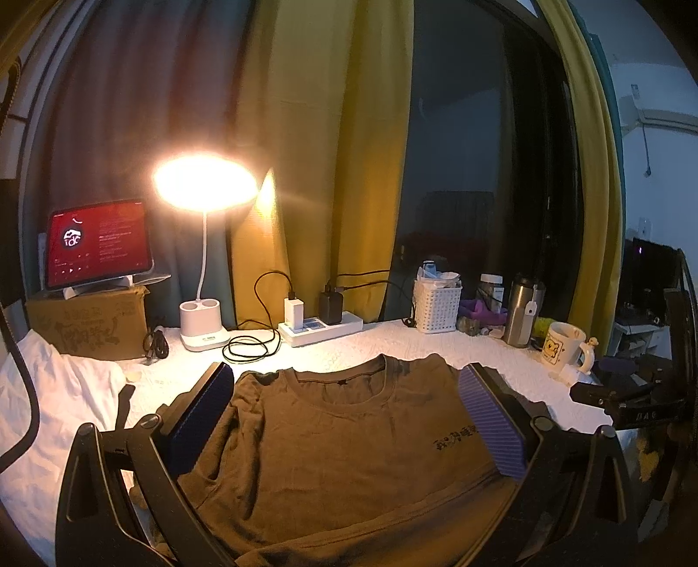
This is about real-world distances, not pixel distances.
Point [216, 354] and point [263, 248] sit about 232 mm from each other.
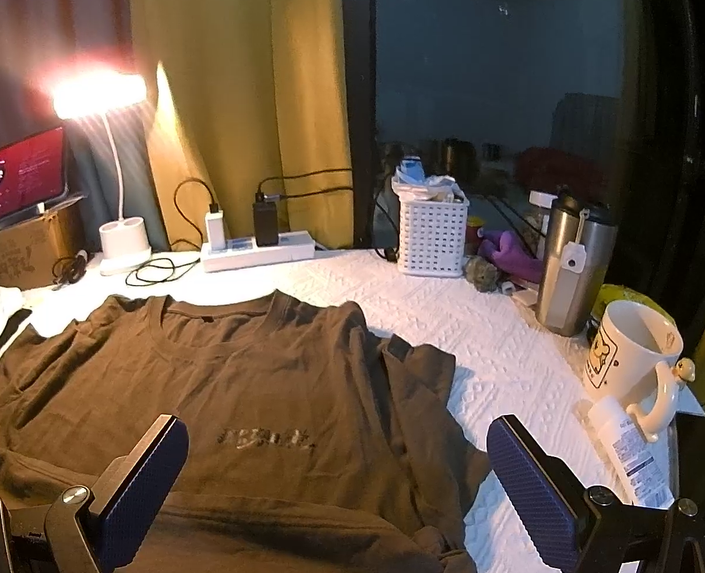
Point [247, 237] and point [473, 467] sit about 514 mm from each other.
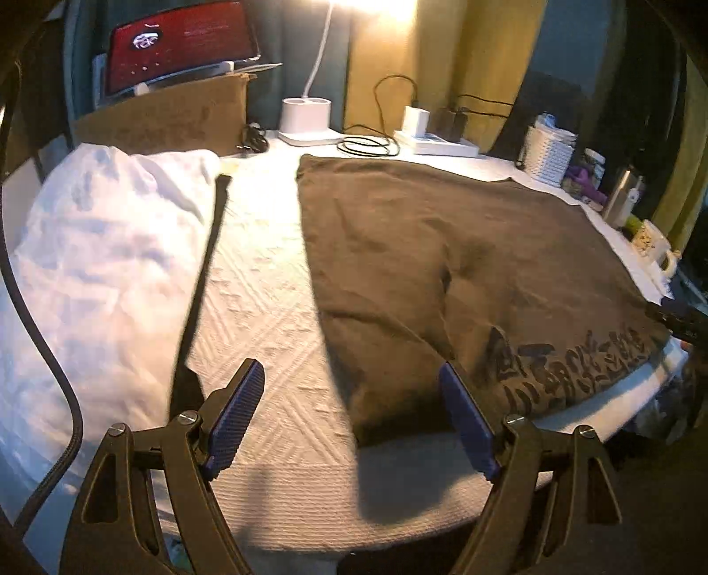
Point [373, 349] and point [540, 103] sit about 663 mm from each other.
